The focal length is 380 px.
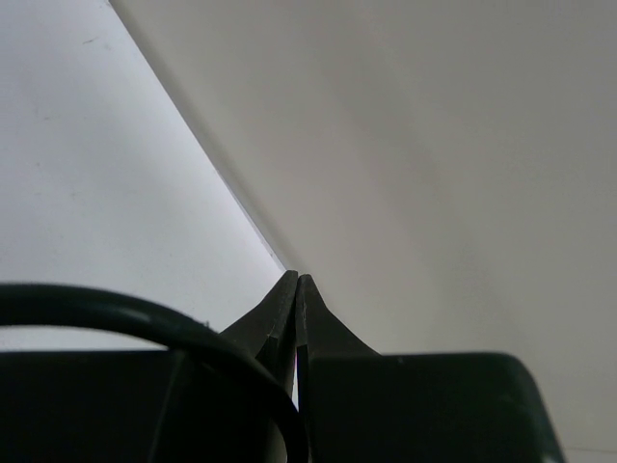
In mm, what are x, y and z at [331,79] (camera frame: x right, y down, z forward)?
(24, -180, 443)

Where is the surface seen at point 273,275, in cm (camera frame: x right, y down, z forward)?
(-5.9, 6.5, 60.5)

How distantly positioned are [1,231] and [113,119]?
0.193m

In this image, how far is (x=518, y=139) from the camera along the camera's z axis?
1.254 feet

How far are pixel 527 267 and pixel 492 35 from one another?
0.847 ft

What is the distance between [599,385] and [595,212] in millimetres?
246

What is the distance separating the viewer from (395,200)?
18.97 inches

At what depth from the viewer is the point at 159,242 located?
482 mm

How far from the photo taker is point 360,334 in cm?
64.1

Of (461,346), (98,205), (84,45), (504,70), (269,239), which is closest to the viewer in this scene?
(504,70)

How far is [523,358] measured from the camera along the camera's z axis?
1.674ft

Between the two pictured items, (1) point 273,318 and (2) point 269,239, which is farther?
(2) point 269,239

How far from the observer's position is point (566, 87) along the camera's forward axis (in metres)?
0.343

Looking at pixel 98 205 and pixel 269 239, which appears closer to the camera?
pixel 98 205

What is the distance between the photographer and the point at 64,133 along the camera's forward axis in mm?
435

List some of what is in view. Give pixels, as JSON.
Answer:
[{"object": "black cable", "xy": [145, 313]}]

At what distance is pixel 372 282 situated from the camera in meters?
0.569

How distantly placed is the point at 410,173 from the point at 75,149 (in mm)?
394
